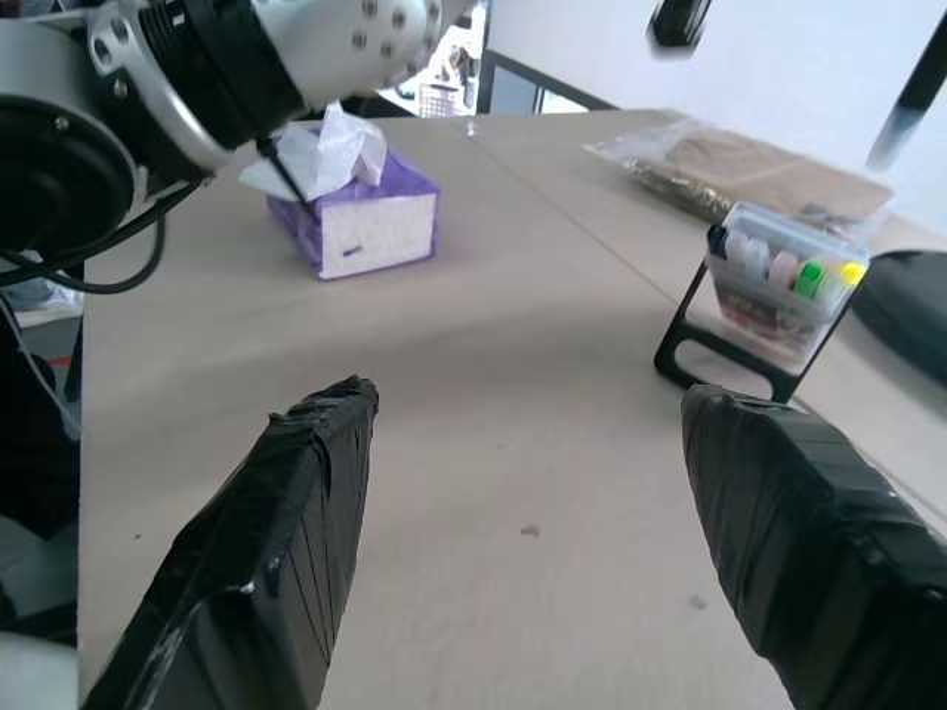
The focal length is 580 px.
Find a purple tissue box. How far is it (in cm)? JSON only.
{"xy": [370, 228], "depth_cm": 37.6}
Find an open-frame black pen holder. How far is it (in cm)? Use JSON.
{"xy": [682, 332], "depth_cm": 33.2}
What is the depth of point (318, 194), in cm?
34.7
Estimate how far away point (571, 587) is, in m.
0.228
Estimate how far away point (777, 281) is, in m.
0.280
